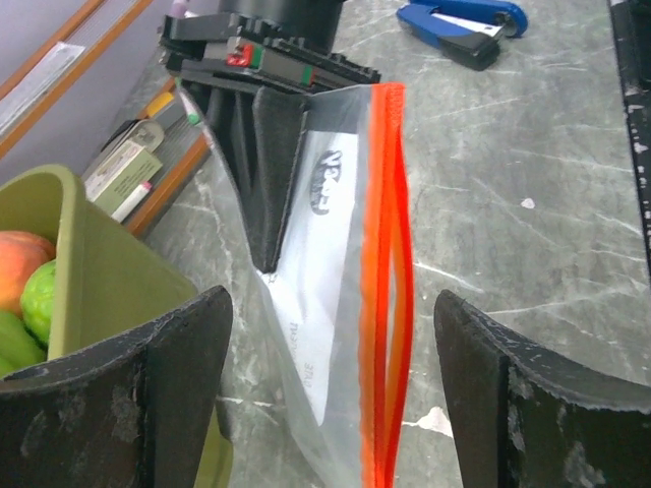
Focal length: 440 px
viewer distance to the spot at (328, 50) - 20.9 cm
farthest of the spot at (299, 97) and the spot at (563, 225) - The spot at (563, 225)
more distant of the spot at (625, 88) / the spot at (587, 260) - The spot at (625, 88)
